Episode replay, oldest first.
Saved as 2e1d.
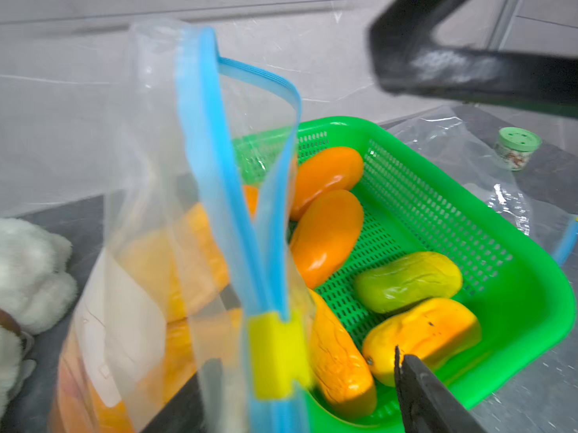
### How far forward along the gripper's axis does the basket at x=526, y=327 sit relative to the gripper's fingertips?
The gripper's remaining advance to be level with the basket at x=526, y=327 is 9.5 centimetres.

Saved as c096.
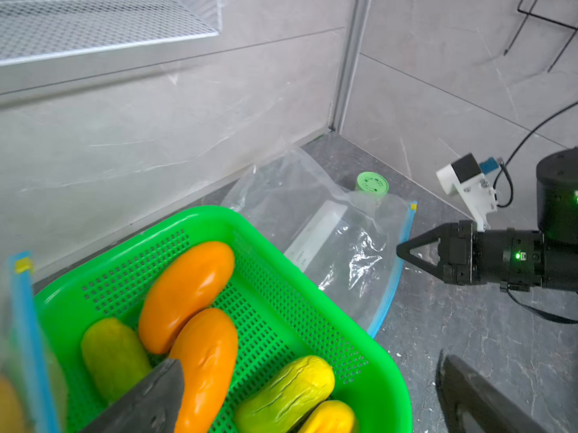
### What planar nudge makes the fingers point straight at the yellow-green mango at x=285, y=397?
The planar move that aligns the end effector with the yellow-green mango at x=285, y=397 is 2.8 centimetres left and 20.4 centimetres down.

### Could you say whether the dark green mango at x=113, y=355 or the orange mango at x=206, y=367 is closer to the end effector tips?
Of the dark green mango at x=113, y=355 and the orange mango at x=206, y=367, the one closer to the gripper's fingertips is the orange mango.

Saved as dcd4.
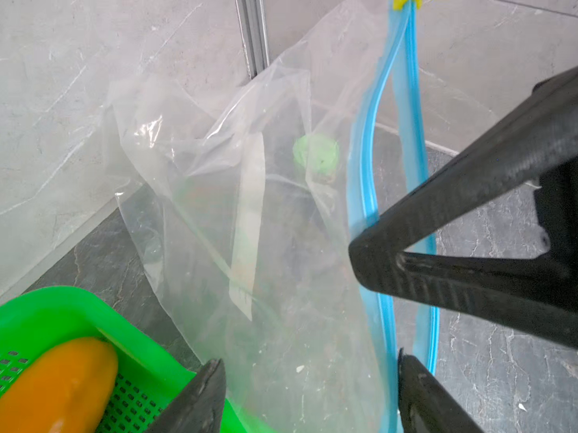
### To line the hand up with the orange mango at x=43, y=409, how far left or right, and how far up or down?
Aligning the claw with the orange mango at x=43, y=409 in the gripper frame takes 20.9 centimetres left and 12.5 centimetres down.

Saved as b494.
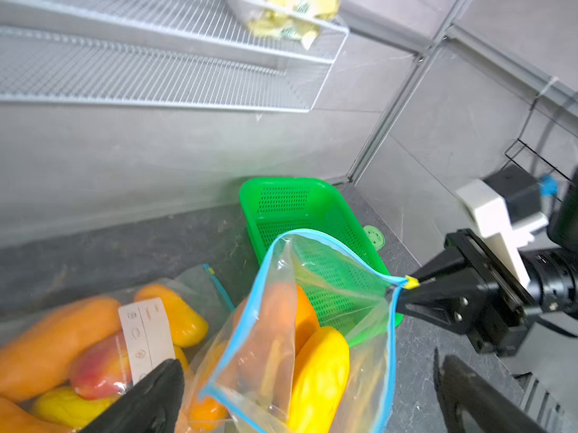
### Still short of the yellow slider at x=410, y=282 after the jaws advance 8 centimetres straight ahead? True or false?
True.

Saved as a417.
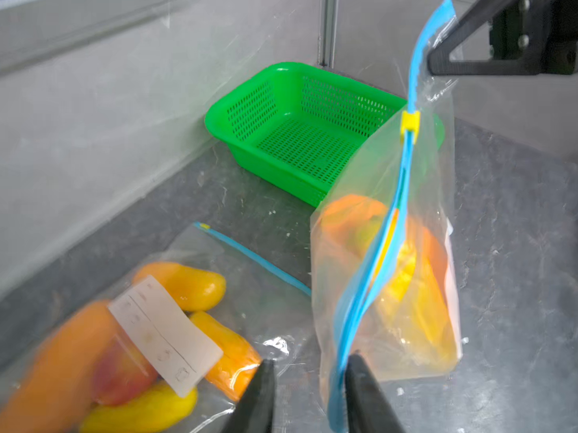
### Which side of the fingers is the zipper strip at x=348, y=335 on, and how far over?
The off-center distance of the zipper strip at x=348, y=335 from the gripper centerline is 1.2 centimetres right.

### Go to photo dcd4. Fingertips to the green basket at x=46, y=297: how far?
Distance from the fingertips to the green basket at x=46, y=297: 25.6 centimetres.

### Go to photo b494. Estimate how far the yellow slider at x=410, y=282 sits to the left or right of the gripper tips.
To be in line with the yellow slider at x=410, y=282, the fingertips should slide 9.3 centimetres right.

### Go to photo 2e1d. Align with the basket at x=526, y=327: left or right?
Measured against the claw, the basket at x=526, y=327 lies right.

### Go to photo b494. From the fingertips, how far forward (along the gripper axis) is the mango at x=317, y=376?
Looking down the gripper's axis, the fingertips are behind the mango at x=317, y=376 by 9.7 centimetres.

